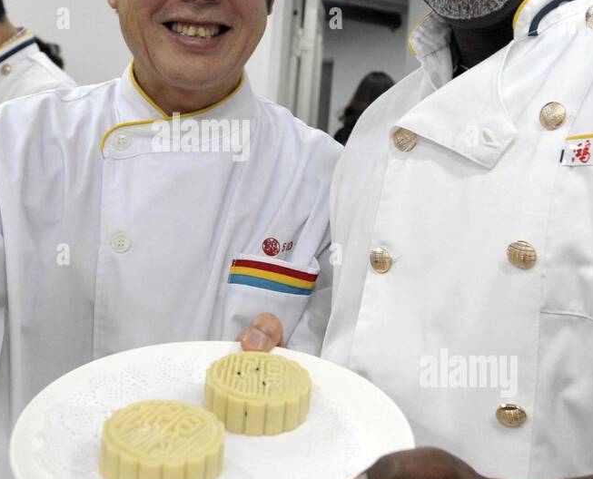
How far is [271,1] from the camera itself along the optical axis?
4.85 ft

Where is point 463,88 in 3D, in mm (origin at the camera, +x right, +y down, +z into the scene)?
(267, -247, 1135)

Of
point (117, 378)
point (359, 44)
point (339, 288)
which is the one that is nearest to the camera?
point (117, 378)

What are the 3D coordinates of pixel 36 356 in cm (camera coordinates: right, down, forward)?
(-52, 23, 133)

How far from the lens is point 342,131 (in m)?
5.11

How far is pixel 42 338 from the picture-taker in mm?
1329

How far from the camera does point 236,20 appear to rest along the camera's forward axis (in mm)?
1308

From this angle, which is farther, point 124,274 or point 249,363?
point 124,274

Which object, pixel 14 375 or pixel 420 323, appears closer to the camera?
pixel 420 323

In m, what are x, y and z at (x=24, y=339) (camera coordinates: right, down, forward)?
(-0.54, 0.20, 1.31)

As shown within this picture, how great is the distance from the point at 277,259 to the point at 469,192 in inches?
16.3

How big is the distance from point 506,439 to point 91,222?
82 centimetres

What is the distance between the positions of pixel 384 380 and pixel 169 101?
71 centimetres

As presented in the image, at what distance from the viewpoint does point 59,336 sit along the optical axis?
52.6 inches

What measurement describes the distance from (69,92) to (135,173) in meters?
0.30

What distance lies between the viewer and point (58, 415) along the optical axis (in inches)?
34.0

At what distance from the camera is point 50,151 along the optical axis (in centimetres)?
133

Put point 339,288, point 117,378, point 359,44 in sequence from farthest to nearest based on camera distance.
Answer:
point 359,44
point 339,288
point 117,378

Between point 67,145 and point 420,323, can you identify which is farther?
point 67,145

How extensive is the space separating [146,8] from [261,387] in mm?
760

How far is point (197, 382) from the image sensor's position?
1.05 meters

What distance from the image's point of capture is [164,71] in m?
1.29
